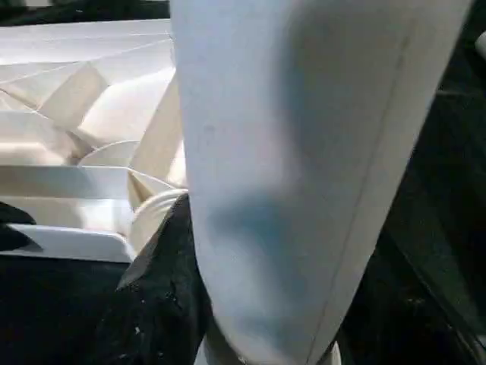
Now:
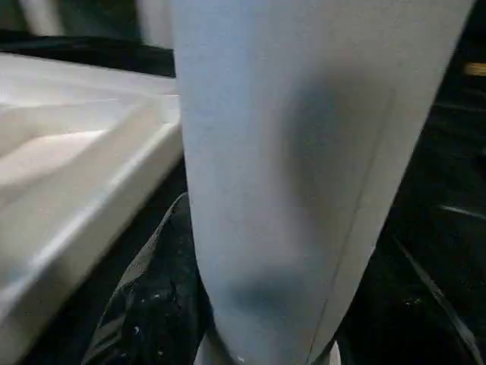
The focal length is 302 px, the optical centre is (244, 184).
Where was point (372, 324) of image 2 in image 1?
on the gripper
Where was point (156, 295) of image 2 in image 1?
on the gripper
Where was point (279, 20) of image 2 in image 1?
out of view
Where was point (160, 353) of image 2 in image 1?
on the gripper
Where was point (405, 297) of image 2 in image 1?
on the gripper
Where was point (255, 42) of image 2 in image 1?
out of view
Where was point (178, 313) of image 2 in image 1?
on the gripper
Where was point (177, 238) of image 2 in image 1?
on the gripper
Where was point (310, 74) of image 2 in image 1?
out of view
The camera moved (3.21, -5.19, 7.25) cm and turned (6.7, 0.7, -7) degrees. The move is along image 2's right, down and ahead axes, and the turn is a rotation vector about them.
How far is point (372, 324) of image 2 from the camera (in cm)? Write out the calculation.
Same point in image 1: it moves with the camera, so can't triangulate
Estimated depth ≈ 6.8 cm
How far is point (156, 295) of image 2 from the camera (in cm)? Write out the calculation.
Same point in image 1: it moves with the camera, so can't triangulate
Estimated depth ≈ 6.2 cm
